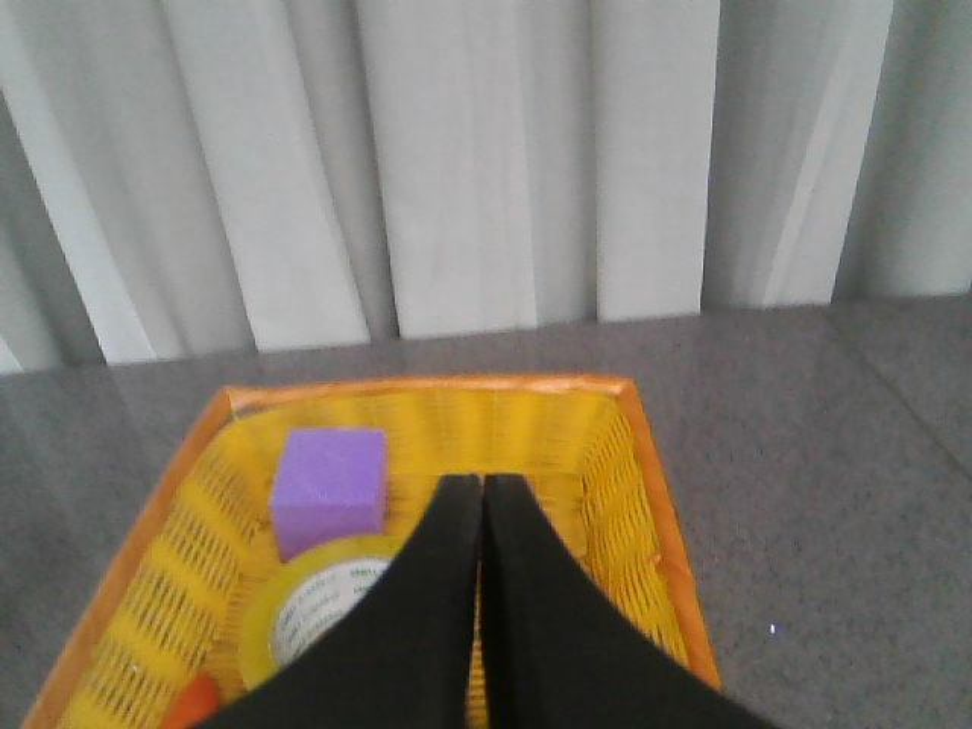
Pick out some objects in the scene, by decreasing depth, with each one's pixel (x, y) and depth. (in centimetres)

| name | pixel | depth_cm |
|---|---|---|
| white curtain | [179, 178] | 60.5 |
| purple cube | [330, 483] | 43.9 |
| yellow bin | [169, 606] | 40.2 |
| yellow tape roll | [310, 593] | 40.0 |

